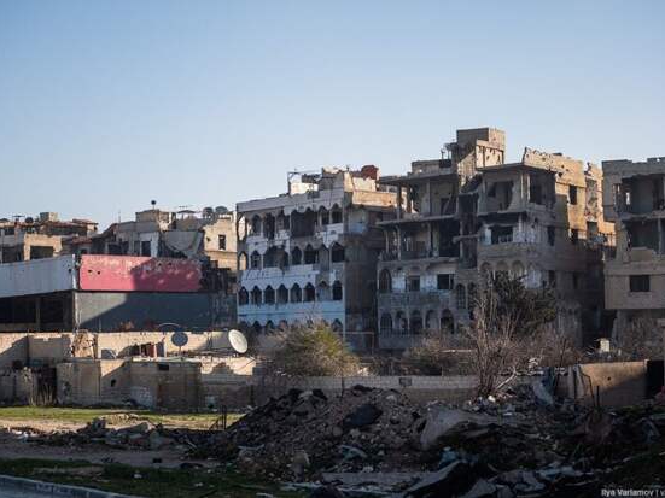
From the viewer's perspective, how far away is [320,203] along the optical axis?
69124mm

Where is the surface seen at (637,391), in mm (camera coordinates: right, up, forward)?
(8456, -3944, 31357)

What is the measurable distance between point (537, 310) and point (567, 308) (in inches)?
403

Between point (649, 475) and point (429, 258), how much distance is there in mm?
47107

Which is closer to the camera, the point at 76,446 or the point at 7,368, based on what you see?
the point at 76,446

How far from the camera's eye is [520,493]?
17473mm

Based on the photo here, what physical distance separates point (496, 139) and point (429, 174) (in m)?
5.07

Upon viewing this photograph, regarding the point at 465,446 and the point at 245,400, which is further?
the point at 245,400

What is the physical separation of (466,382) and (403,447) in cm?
1291

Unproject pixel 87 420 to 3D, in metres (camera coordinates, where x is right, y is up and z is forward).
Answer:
(-9.00, -6.30, 41.58)

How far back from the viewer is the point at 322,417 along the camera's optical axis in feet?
92.7

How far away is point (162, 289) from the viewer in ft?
234

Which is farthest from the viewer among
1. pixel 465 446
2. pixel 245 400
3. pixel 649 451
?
pixel 245 400

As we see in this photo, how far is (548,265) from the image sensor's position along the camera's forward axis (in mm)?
59893

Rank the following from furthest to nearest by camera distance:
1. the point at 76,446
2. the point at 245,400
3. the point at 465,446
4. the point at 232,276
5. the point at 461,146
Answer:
1. the point at 232,276
2. the point at 461,146
3. the point at 245,400
4. the point at 76,446
5. the point at 465,446

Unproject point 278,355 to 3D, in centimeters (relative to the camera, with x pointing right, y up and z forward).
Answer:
(-212, -415, 4418)

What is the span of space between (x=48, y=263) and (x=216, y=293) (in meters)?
12.4

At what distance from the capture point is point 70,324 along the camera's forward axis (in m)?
66.4

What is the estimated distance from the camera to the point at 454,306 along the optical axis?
61.6m

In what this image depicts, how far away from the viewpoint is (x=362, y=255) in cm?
6900

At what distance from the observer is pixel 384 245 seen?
69.2 metres

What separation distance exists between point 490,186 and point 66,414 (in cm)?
2748

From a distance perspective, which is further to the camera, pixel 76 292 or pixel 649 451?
pixel 76 292
